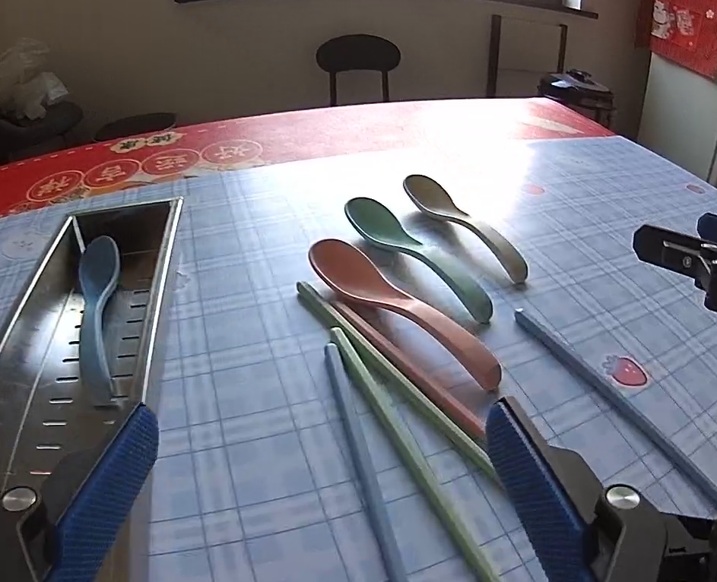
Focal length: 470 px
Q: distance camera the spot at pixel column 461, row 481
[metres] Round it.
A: The distance from the camera to the spot at pixel column 461, row 481 is 0.19 metres.
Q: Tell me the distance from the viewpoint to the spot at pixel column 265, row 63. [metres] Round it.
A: The z-distance from the camera to the spot at pixel column 265, row 63 is 1.23 metres.
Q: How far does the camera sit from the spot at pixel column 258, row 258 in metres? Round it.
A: Looking through the camera, the spot at pixel column 258, row 258 is about 0.33 metres away.
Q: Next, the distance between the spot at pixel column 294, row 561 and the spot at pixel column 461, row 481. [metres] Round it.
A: Straight-line distance, the spot at pixel column 294, row 561 to the spot at pixel column 461, row 481: 0.08 metres.
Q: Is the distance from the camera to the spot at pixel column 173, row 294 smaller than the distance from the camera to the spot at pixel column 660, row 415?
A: No
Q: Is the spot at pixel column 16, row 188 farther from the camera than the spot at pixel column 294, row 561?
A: Yes
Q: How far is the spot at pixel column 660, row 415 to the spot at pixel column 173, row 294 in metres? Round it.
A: The spot at pixel column 660, row 415 and the spot at pixel column 173, row 294 are 0.31 metres apart.
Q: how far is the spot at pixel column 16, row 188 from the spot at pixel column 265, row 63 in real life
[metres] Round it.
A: The 3D distance between the spot at pixel column 265, row 63 and the spot at pixel column 16, row 188 comes to 0.95 metres.
